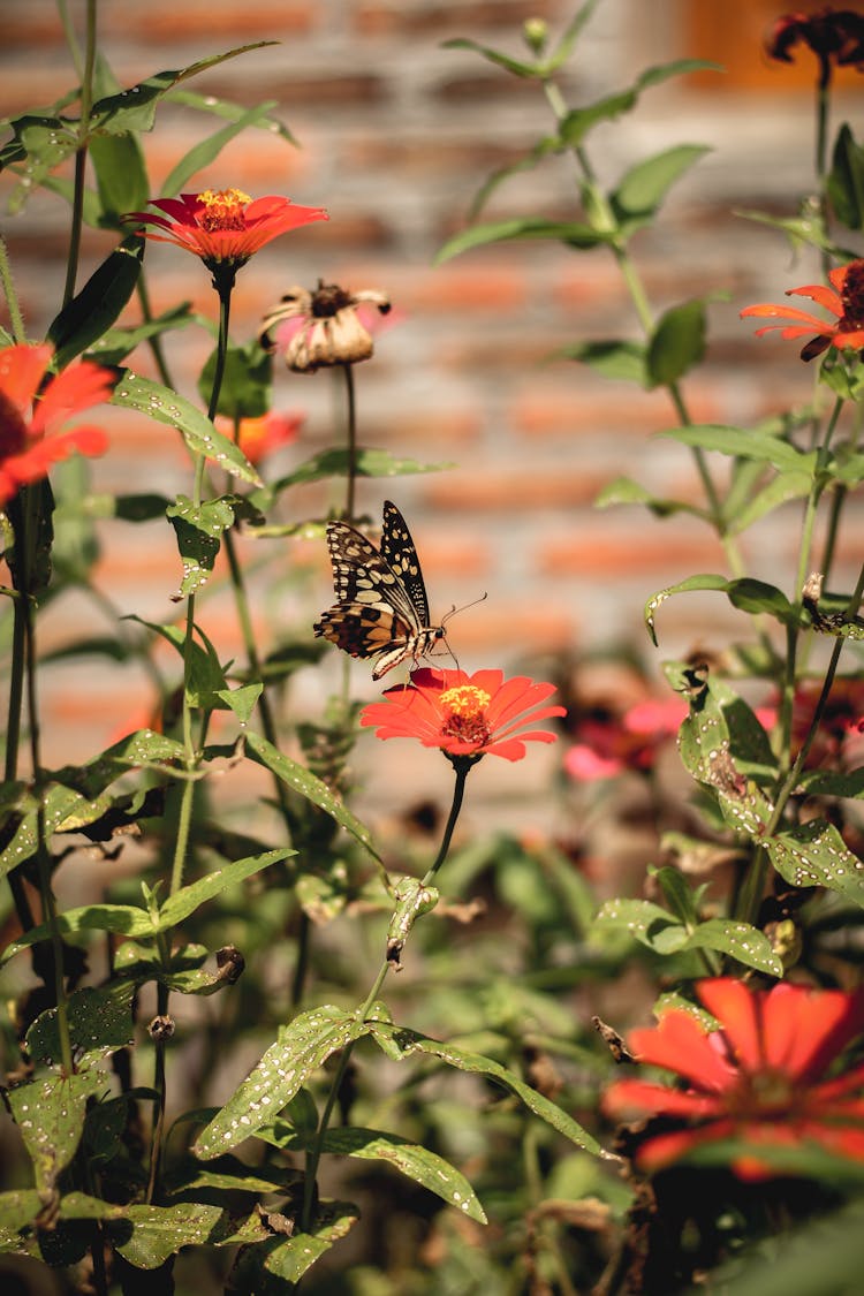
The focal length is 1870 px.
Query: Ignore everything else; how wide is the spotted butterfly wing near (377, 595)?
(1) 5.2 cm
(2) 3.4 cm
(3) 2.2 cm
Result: 2
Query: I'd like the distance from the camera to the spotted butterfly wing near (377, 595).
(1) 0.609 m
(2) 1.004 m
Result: 1
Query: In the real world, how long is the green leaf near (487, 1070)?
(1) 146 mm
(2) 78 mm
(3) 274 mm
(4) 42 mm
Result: 2
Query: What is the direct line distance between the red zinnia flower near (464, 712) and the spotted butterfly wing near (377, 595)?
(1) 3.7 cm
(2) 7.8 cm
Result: 2
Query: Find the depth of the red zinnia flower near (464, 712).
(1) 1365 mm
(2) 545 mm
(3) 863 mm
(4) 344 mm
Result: 2
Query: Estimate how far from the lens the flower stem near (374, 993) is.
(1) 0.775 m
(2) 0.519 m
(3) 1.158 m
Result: 2
